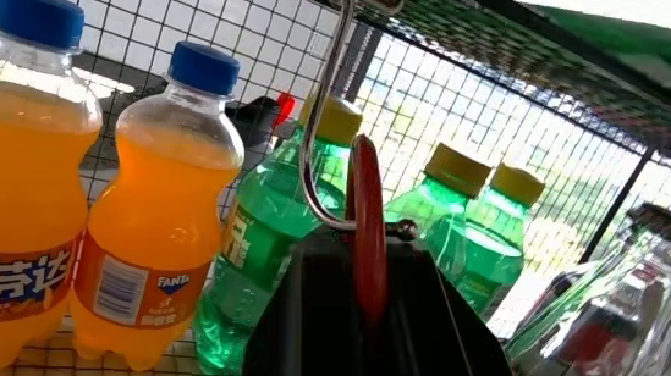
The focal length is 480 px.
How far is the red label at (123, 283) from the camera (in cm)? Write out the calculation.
True span ≈ 5.6 cm
Opposite edges: (77, 272), (196, 301)
Apparent span = sqrt((196 - 77)^2 + (301 - 272)^2) = 122 px
Distance = focal length * true span / apparent span = 480 * 5.6 / 122 = 22.0 cm
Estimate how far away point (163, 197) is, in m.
0.211
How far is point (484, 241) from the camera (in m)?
0.279
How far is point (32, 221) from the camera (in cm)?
19.0
